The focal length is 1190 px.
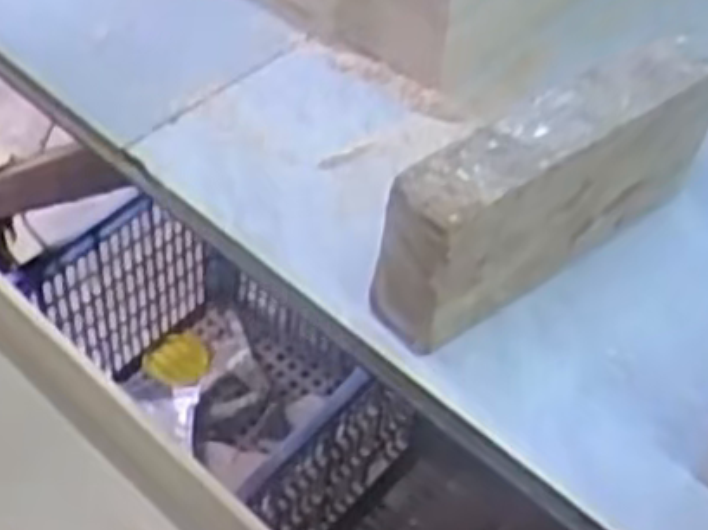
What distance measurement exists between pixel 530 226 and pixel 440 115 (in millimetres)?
172

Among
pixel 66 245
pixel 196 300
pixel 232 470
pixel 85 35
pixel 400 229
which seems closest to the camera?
pixel 400 229

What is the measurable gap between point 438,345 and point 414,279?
64 mm

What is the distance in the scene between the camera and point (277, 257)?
65.7 cm

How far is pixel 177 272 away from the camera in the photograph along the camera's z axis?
1404mm

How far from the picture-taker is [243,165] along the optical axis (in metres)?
0.71

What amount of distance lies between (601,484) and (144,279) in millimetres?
867

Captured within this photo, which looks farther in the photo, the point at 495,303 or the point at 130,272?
the point at 130,272

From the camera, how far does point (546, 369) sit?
2.048 feet

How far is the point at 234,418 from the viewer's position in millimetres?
1373

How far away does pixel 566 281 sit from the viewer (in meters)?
0.67

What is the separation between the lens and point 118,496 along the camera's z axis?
81.0 cm

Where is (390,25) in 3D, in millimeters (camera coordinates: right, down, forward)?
(22, -149, 747)

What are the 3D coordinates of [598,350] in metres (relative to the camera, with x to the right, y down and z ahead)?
(0.129, 0.045, 0.639)

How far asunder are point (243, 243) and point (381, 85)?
162 mm

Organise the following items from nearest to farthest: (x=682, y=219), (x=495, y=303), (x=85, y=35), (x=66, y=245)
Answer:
(x=495, y=303) < (x=682, y=219) < (x=85, y=35) < (x=66, y=245)

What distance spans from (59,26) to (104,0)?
46 mm

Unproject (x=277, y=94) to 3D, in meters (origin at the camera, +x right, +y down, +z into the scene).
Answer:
(-0.048, -0.107, 0.751)

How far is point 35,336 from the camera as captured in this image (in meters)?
0.80

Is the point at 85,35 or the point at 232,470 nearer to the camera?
the point at 85,35

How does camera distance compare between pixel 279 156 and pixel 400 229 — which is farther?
pixel 279 156

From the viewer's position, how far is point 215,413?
4.512 feet

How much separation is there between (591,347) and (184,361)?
0.86 metres
